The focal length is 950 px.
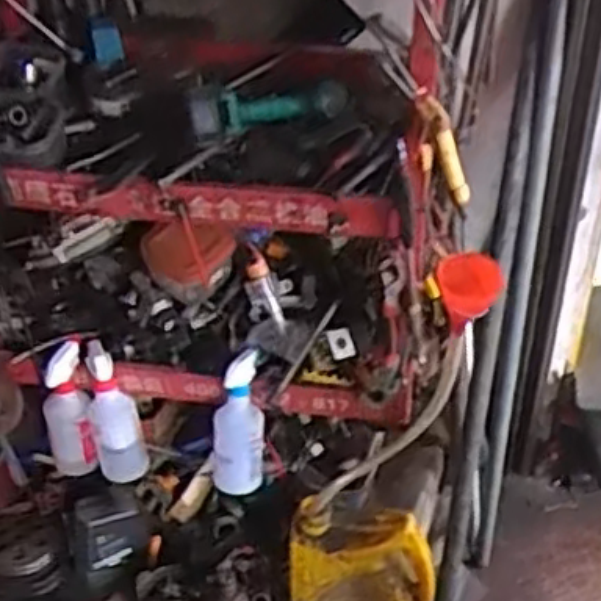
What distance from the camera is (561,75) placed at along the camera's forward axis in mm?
1367

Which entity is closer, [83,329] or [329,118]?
[329,118]

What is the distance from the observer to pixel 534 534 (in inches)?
65.53

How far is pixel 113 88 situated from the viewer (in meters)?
1.346

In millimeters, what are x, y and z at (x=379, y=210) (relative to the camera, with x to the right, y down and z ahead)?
(98, -109, 1185)

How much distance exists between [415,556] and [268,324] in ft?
1.352

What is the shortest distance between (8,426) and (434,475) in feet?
2.355

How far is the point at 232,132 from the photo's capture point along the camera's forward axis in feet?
4.183

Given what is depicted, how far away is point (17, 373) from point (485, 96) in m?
0.797

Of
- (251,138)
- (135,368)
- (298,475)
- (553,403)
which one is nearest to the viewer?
(251,138)

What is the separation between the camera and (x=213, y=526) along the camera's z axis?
163.0 centimetres

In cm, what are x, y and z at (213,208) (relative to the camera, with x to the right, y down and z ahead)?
(-11.0, -11.5, 123.0)

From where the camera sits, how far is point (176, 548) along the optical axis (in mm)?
1640

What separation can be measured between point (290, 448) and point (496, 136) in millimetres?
590

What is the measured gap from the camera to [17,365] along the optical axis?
143.5 centimetres

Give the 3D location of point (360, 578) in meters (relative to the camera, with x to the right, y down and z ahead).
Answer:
(0.091, 0.422, 1.409)

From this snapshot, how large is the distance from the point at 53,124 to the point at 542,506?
1.076m

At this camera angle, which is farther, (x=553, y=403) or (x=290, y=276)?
(x=553, y=403)

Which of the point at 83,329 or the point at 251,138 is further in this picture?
the point at 83,329

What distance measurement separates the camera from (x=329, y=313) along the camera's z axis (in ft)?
4.604

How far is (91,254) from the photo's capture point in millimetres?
1504

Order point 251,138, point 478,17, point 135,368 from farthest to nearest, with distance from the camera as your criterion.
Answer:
point 135,368 → point 251,138 → point 478,17

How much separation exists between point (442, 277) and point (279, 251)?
1.245ft
